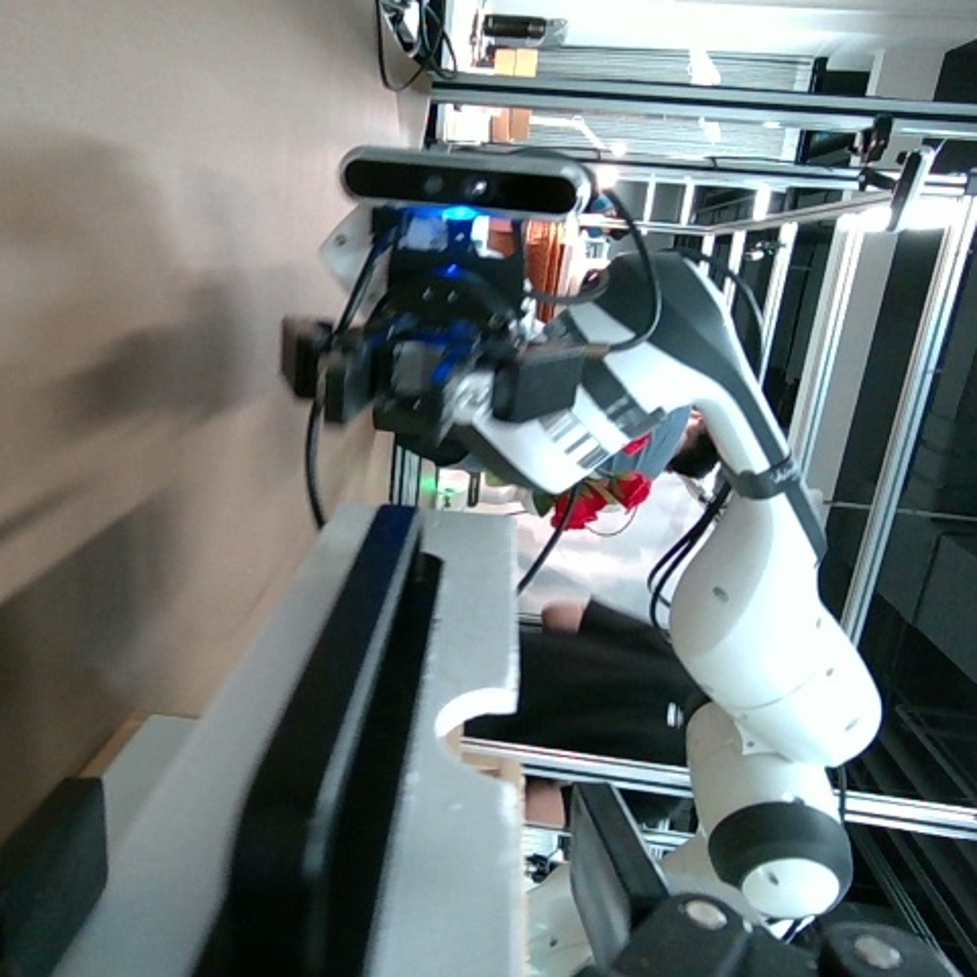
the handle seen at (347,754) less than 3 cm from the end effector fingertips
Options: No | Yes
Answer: Yes
